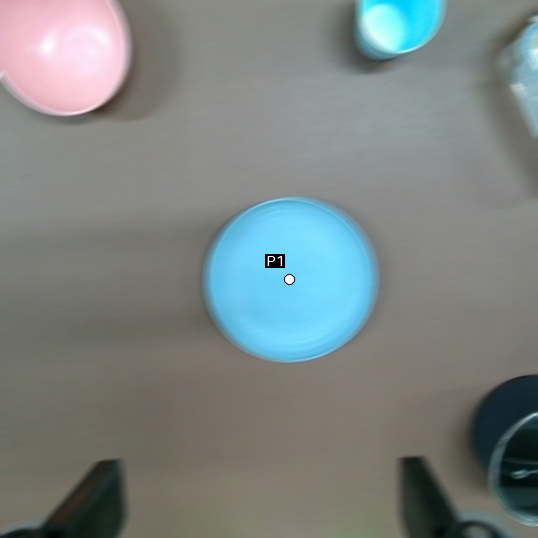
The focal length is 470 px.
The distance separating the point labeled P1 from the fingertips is four hundred twenty-six millimetres.
